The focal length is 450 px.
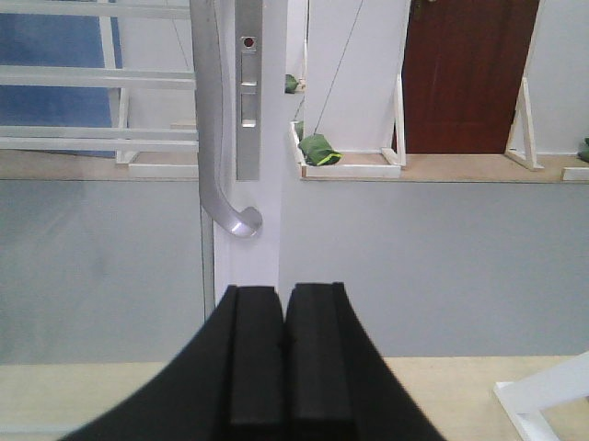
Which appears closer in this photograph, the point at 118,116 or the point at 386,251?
the point at 118,116

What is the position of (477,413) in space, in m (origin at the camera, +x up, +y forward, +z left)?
(-0.552, 1.189, -0.492)

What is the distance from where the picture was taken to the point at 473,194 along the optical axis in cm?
268.0

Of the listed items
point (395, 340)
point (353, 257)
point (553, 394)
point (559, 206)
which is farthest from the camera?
point (559, 206)

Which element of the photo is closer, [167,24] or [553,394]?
[167,24]

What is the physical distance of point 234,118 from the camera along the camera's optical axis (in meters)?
0.458

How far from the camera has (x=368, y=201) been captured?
252.6 centimetres

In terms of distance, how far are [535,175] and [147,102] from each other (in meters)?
3.031

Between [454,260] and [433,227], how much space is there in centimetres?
31.4

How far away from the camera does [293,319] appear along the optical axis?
0.094 metres

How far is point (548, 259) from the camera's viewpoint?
6.544 feet

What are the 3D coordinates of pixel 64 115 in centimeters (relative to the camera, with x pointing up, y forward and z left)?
(8.9, 47.5, 23.0)

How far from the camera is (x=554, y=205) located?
2551mm

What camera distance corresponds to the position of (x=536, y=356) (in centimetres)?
140.1

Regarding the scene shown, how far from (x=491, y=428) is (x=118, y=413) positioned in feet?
4.336

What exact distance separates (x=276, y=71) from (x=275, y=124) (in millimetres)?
53

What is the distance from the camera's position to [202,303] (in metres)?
0.570

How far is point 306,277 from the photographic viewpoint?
1810mm

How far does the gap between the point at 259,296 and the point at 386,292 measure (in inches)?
66.39

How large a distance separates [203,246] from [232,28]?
23.9 centimetres

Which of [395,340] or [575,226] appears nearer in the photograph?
[395,340]

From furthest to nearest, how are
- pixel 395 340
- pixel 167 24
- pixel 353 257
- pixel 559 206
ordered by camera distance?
pixel 559 206, pixel 353 257, pixel 395 340, pixel 167 24

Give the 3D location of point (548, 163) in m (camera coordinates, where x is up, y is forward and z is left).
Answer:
(0.253, 3.138, -1.787)
